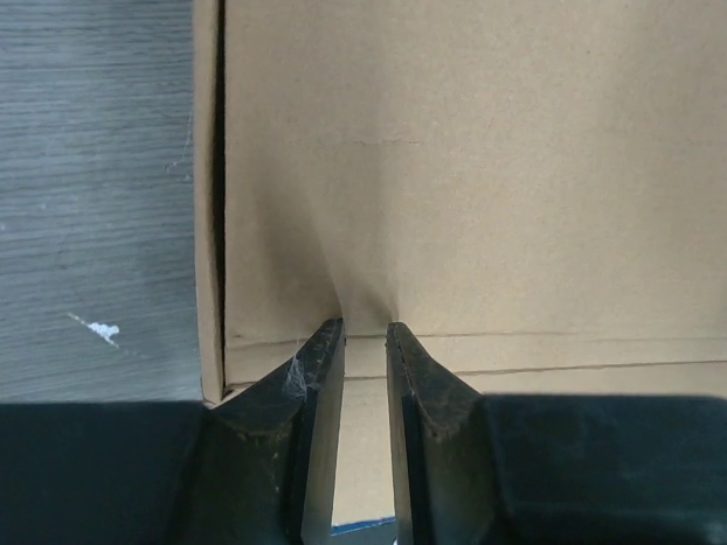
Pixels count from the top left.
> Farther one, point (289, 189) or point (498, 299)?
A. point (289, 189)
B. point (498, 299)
B. point (498, 299)
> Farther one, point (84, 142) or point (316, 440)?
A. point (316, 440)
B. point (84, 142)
B. point (84, 142)
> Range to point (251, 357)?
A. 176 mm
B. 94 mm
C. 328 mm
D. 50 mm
A. 176 mm
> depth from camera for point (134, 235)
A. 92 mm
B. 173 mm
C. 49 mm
B. 173 mm
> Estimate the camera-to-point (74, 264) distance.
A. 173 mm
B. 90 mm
A. 173 mm
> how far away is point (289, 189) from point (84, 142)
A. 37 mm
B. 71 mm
B. 71 mm
